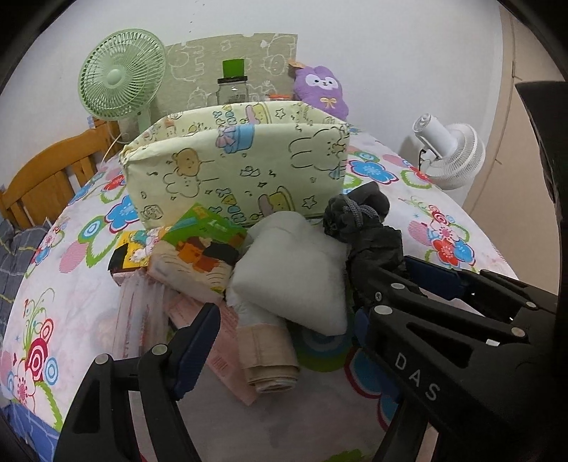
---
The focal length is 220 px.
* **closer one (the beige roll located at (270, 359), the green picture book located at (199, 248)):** the beige roll
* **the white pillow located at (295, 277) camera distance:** 0.126m
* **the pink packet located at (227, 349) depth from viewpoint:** 0.118m
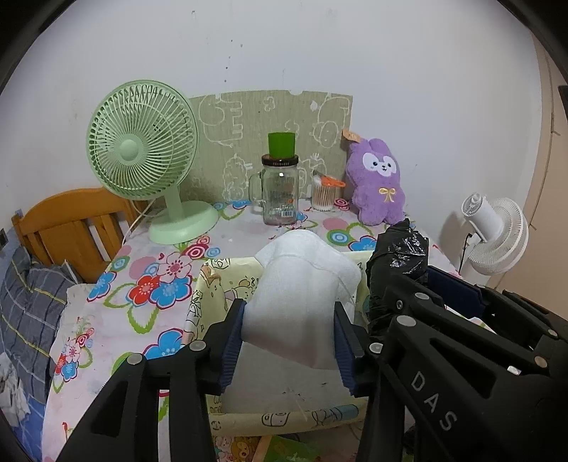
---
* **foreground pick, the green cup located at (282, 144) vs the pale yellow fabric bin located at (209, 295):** the pale yellow fabric bin
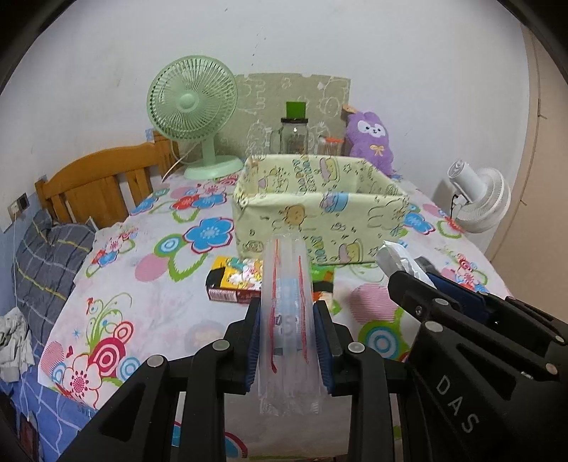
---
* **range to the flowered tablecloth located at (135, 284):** 0.238m
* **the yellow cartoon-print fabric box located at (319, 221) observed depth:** 0.222m
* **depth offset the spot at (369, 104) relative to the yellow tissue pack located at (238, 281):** 0.341m
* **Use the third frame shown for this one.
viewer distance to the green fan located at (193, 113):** 0.377m
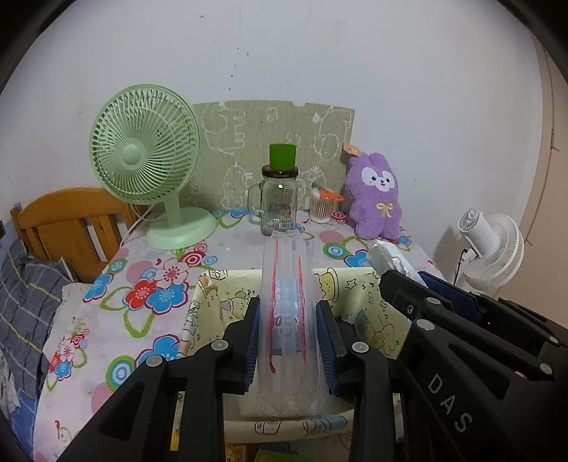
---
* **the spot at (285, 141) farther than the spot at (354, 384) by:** 0.424m
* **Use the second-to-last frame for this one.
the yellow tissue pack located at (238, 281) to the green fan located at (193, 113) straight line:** 0.390m
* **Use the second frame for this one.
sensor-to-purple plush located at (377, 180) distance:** 0.436m
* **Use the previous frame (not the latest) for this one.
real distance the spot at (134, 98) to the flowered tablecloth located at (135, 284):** 0.681m
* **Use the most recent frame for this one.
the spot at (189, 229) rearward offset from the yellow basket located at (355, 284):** 0.197m
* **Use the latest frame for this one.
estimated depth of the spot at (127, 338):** 0.229m
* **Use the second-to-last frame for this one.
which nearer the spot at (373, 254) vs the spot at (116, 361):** the spot at (116, 361)
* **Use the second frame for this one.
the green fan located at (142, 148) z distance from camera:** 0.252m
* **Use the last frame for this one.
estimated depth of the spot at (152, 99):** 0.220m
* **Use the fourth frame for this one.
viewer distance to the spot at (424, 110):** 0.431m
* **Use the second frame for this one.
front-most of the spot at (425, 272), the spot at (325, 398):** the spot at (425, 272)
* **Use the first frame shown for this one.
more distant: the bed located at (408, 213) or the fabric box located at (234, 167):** the bed
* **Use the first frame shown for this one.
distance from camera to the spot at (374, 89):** 0.548m
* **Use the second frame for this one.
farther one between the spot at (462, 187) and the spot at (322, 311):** the spot at (462, 187)
